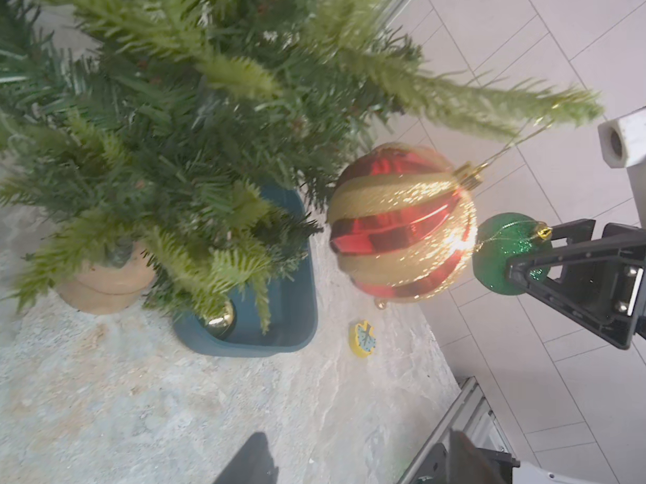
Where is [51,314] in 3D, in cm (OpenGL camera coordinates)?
(-23.9, -6.0, -34.4)

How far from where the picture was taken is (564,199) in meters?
0.58

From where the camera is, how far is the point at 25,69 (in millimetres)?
196

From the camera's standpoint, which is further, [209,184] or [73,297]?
[73,297]

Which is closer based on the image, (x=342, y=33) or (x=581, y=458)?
(x=342, y=33)

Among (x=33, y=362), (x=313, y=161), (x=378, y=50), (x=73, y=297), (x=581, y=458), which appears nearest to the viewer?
(x=378, y=50)

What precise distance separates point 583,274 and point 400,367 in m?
0.41

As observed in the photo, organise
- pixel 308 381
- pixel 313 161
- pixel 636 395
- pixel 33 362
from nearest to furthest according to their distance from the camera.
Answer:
pixel 313 161
pixel 33 362
pixel 308 381
pixel 636 395

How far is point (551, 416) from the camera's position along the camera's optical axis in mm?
637

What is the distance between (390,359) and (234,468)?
54.8 cm

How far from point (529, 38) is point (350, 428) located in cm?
66.4

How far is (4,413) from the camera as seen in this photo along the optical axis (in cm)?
29.8

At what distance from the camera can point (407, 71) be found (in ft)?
0.44

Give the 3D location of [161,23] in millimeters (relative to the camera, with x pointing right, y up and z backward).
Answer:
(-57, 74, -134)

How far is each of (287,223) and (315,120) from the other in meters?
0.09

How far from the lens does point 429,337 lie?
69.0 centimetres

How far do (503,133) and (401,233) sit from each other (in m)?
0.06

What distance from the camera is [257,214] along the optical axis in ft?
0.62

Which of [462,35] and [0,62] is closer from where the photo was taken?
[0,62]

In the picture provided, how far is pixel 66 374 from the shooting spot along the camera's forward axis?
33.1 cm

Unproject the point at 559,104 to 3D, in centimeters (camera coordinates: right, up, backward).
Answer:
(8.9, 4.8, -12.2)

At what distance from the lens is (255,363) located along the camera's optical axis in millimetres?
442

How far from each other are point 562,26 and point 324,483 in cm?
73.5
